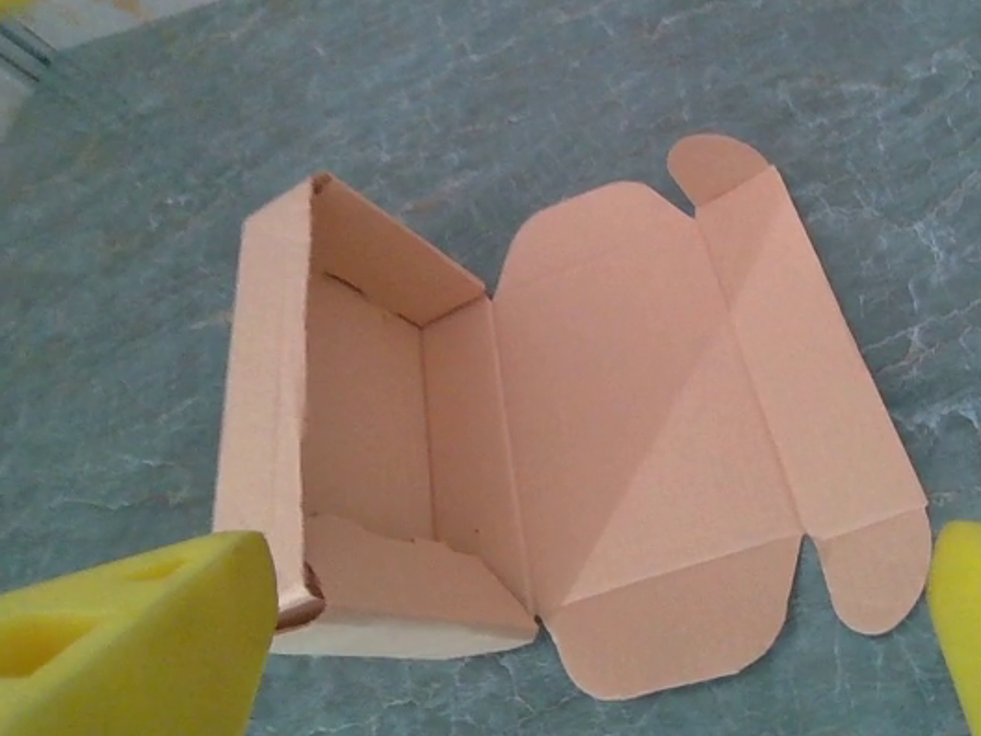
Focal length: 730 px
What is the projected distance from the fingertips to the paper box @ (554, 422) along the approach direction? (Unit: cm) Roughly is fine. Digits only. 17
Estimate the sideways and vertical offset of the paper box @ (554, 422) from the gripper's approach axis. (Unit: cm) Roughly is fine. left by 2, down by 11
